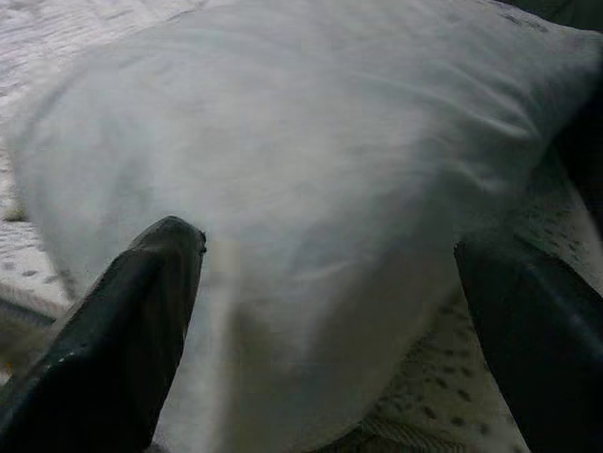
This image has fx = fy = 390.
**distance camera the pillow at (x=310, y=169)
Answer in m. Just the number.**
0.146

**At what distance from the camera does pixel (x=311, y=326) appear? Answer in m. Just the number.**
0.123

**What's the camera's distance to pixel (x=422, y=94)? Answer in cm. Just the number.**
19.9

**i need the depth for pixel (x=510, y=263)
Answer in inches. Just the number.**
3.0

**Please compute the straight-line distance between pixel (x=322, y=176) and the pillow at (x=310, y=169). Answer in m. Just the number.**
0.005

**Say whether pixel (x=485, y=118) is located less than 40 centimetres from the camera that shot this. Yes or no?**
yes

